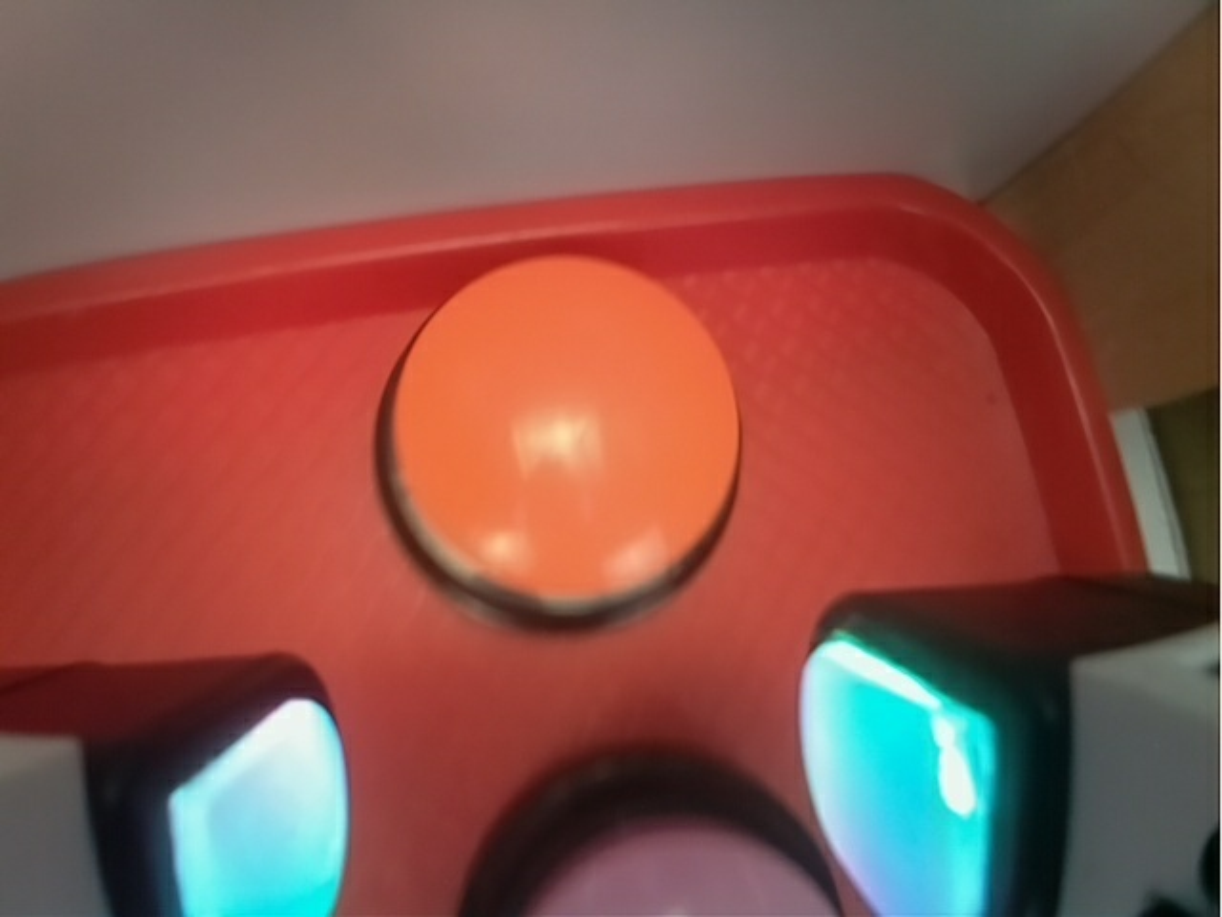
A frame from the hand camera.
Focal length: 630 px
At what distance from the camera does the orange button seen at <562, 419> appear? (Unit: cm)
12.8 cm
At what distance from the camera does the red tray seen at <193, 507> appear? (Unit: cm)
15.2 cm
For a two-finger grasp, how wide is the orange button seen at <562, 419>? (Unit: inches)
2.9 in
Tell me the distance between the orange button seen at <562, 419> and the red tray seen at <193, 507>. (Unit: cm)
9.7 cm
